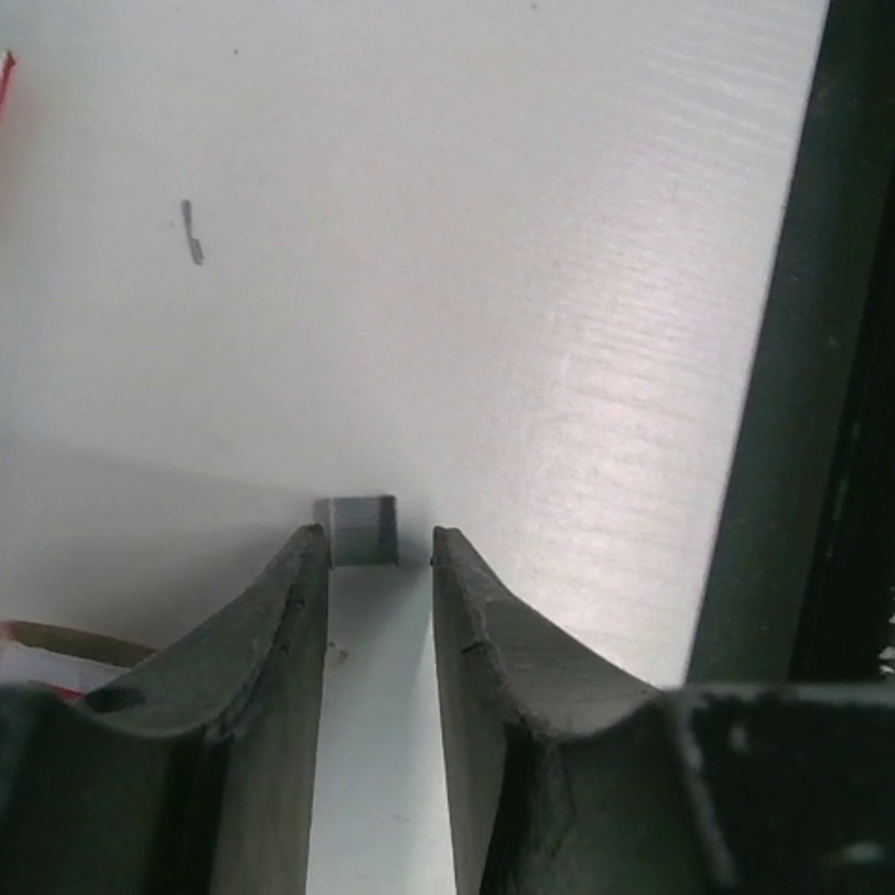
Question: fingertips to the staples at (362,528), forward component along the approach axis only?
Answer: Something like 6 millimeters.

